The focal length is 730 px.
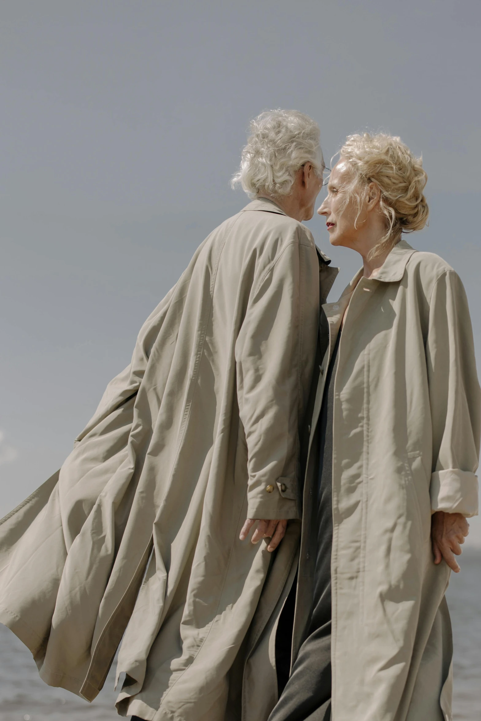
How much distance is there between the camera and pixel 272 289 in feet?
8.66

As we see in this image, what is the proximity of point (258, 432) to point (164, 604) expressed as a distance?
67 cm

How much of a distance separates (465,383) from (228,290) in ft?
3.25

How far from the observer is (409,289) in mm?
2422

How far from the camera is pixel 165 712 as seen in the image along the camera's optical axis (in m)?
2.29

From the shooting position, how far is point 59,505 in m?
2.89

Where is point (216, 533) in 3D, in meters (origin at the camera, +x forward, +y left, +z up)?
(2.50, 0.08, -0.59)

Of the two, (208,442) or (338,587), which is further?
(208,442)

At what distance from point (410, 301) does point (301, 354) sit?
1.41 ft

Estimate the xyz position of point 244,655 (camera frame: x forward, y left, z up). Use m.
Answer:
(2.42, -0.01, -0.98)

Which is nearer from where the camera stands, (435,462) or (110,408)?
(435,462)

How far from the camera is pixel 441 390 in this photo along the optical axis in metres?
2.29

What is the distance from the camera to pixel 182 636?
2.42m

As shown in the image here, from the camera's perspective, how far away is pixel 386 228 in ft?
8.98

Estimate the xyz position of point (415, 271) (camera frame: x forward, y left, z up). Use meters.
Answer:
(2.45, -0.59, 0.30)

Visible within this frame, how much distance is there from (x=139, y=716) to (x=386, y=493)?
1.07m

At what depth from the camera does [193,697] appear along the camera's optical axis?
228cm

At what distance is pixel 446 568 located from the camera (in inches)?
87.0

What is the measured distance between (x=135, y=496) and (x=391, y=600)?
1026 mm

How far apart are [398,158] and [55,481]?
1880 millimetres

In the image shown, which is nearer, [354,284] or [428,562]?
[428,562]
